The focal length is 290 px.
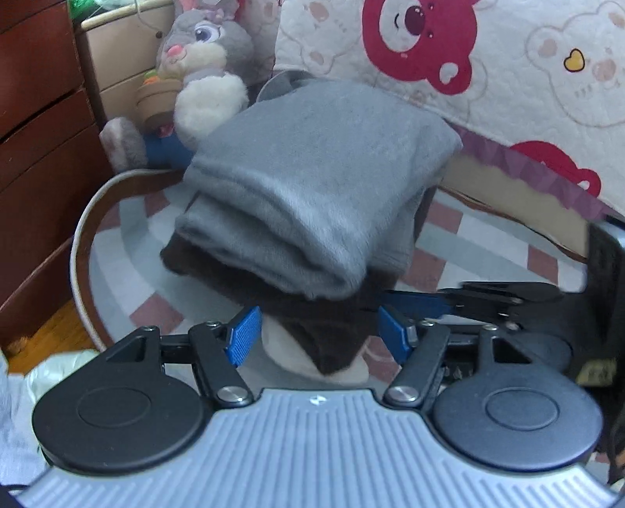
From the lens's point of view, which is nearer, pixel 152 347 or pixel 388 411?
pixel 388 411

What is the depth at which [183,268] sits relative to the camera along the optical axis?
29.7cm

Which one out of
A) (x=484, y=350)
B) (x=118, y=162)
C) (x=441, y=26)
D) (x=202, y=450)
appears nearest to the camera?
(x=202, y=450)

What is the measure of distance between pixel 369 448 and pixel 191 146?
1.418 ft

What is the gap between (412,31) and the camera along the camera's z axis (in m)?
0.356

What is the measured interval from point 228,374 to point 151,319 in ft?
1.013

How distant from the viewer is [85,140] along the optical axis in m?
0.280

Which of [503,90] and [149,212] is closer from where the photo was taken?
[503,90]

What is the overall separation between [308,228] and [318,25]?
0.458m

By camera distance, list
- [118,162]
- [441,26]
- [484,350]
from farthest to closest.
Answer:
1. [118,162]
2. [441,26]
3. [484,350]

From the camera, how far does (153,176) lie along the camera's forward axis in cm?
42.9

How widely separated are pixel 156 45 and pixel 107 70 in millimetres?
122

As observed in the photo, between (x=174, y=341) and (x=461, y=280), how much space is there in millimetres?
381

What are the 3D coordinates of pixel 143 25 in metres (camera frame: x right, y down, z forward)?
(-0.366, -0.471, 0.401)

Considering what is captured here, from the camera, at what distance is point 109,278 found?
32.1 cm

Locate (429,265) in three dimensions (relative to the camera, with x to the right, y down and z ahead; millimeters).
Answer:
(160, 27, 389)

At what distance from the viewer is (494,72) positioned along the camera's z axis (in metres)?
0.322

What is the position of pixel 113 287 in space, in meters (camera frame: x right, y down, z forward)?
(-0.269, 0.054, 0.318)

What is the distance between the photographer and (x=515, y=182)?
0.408 meters

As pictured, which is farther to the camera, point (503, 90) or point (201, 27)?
point (201, 27)

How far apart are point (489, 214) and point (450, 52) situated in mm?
291

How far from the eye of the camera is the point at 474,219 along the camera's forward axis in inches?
18.01

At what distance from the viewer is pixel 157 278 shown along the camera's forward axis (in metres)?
0.356
